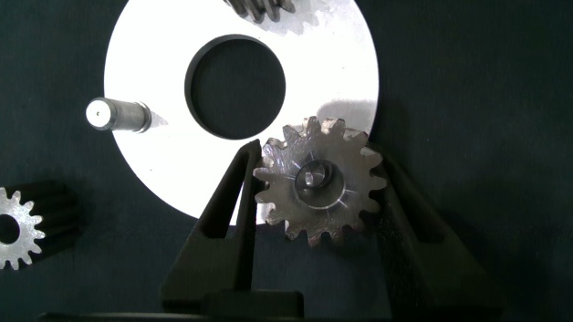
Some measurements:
Relative to the camera, the white carrier disc near [332, 60] sits at a depth of 13.7 centimetres.
In camera coordinates, the planetary gear near [318, 183] has a depth of 9.4 centimetres.
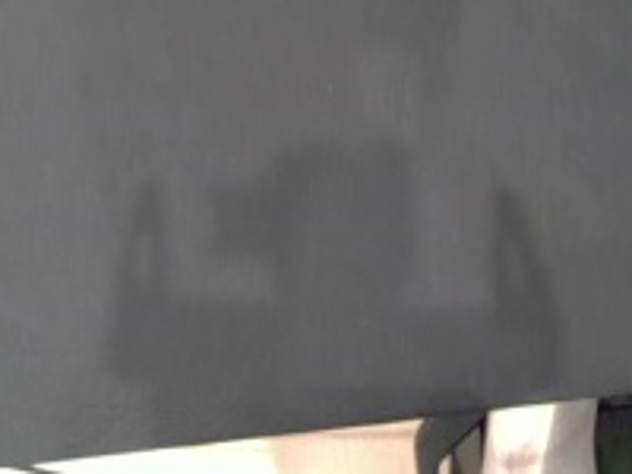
Relative to the camera, the spot at [55, 61] sits at a depth of 30.0 centimetres.
In camera coordinates, the spot at [203, 200] has a depth of 30.6 centimetres.
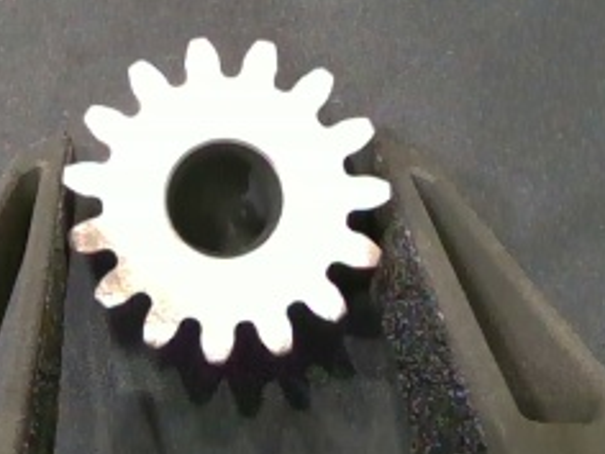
Relative to the camera, the spot at [342, 183] sits at a depth of 11.3 centimetres.
In camera coordinates, the spot at [206, 303] has a depth of 10.8 centimetres.
